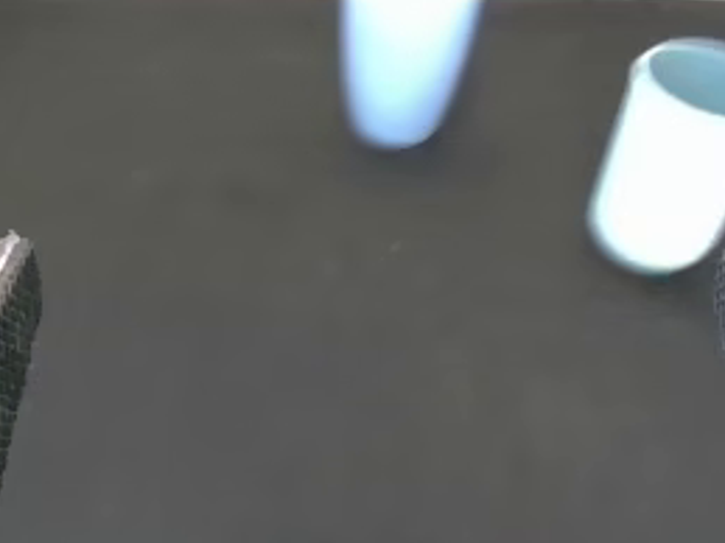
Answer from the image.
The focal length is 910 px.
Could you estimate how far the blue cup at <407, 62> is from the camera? Somewhere near 0.510 m.
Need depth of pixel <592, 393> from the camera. 0.423 m or so.
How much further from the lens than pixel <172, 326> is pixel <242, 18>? Roughly 0.247 m farther from the camera.
